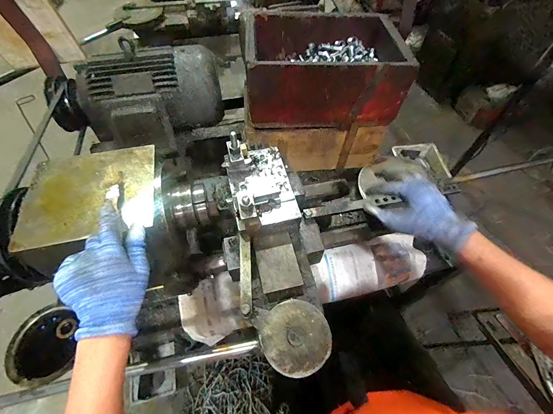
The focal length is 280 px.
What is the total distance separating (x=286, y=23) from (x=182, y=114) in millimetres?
336

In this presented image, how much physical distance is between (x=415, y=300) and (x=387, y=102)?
1071 mm

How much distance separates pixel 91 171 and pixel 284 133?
409mm

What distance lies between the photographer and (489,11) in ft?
5.22

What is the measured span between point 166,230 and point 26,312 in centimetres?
44.7

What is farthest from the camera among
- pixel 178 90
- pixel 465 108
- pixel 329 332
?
pixel 465 108

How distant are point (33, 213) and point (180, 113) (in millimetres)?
347

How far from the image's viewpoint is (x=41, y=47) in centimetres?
69.9

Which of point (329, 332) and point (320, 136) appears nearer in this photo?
point (329, 332)

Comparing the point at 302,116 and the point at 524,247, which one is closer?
the point at 302,116

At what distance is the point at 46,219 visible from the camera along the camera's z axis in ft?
1.20

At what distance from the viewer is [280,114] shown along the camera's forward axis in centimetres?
62.6

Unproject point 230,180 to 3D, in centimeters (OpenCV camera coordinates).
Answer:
(-8.7, -5.1, 52.9)

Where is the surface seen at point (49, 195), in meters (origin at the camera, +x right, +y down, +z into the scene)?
(-0.318, -0.017, 0.385)

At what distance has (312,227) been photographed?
1.769 feet

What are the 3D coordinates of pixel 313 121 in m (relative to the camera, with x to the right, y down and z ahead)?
(0.086, -0.203, 0.649)

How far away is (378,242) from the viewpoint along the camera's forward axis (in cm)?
62.3

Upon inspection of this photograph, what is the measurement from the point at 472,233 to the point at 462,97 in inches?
79.79

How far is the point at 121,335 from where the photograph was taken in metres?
0.30

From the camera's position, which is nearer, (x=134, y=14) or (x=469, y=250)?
(x=469, y=250)

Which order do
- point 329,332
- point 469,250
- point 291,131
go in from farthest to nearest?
1. point 291,131
2. point 329,332
3. point 469,250

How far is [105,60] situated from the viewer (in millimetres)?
601

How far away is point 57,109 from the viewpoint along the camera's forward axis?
0.61 metres
